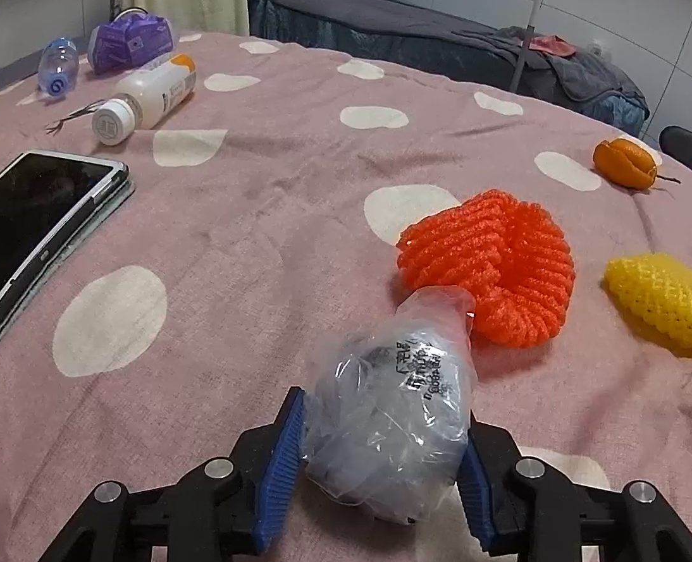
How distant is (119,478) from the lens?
114 mm

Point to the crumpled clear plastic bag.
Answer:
(392,411)

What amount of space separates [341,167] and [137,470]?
0.220m

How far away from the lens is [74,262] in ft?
0.634

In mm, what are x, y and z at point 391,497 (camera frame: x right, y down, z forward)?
(11, 57, 90)

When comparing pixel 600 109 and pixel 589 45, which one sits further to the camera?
pixel 589 45

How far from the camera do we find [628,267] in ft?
0.579

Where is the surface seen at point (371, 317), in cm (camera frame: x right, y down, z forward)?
(1.1, 1.6, 17.3)

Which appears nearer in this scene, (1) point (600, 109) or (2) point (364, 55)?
(1) point (600, 109)

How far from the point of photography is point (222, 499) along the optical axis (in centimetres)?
7.1

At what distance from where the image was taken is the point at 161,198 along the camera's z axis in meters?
0.239

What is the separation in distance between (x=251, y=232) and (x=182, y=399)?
0.105m

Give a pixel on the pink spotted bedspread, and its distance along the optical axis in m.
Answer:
(250, 228), 0.217 m

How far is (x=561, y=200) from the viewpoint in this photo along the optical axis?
0.269m

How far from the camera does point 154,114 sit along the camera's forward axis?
0.308 m

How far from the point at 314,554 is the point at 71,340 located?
148 millimetres

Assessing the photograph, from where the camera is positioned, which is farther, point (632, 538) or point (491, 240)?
point (491, 240)

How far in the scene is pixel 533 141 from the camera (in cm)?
35.1

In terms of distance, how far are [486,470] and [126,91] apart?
381 mm
